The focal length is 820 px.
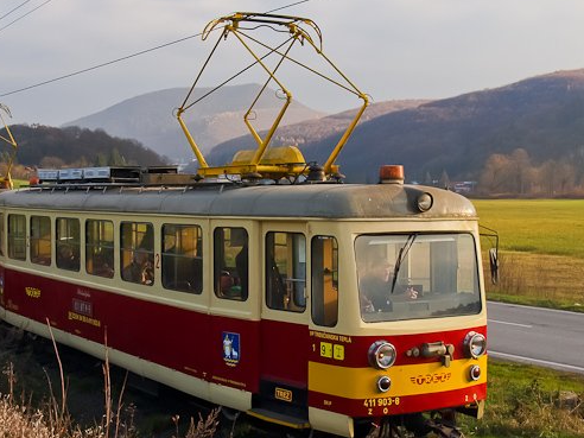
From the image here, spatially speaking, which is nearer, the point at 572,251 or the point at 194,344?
the point at 194,344

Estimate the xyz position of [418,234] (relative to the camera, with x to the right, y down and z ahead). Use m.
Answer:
(1.27, 0.16, 8.36)

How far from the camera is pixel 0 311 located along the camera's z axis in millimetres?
15751

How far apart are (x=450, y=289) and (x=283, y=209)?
189 cm

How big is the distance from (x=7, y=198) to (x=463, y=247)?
9.80 metres

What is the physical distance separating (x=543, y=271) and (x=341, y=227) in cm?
2456

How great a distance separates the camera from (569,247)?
39.5 m

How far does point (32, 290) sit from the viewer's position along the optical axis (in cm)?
1418

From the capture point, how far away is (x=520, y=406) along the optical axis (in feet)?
33.9

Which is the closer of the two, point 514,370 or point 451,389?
point 451,389

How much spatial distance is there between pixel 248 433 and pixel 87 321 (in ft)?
12.1

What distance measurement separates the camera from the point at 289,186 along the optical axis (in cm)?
877

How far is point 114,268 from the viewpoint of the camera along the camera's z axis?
11.4 meters

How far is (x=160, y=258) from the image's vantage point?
10.3 m

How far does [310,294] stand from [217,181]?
2.82m

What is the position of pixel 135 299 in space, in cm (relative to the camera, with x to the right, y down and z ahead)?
(-205, 106, 1079)

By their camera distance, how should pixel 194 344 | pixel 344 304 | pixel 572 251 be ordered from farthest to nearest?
pixel 572 251
pixel 194 344
pixel 344 304

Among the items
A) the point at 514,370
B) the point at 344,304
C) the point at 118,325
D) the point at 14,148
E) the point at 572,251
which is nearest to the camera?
the point at 344,304

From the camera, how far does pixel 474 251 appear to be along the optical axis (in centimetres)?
874

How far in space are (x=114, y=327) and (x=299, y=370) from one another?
4.00 m

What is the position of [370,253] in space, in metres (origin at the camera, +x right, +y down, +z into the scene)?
(0.77, 0.33, 8.03)

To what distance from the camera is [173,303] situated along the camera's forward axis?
9.92 metres
